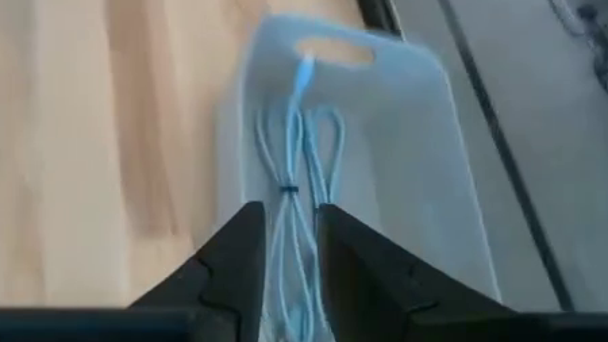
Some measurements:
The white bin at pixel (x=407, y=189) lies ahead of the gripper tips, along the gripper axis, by 182 mm.
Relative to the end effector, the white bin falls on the right.
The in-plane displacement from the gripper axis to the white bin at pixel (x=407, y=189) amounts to 99 mm to the right and 83 mm down.
